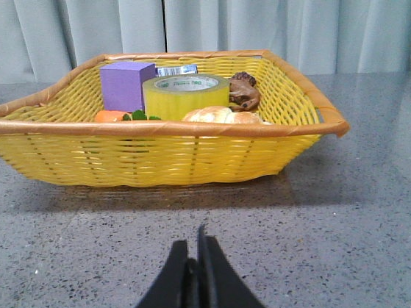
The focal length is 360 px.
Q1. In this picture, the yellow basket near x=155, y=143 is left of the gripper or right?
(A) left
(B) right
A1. A

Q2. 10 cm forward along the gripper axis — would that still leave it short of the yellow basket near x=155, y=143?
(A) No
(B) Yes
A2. B

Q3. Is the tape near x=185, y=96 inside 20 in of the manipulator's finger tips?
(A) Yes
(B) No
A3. A

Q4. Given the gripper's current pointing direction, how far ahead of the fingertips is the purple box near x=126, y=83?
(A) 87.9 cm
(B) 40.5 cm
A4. B

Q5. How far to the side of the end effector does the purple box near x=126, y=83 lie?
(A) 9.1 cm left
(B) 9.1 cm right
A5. A

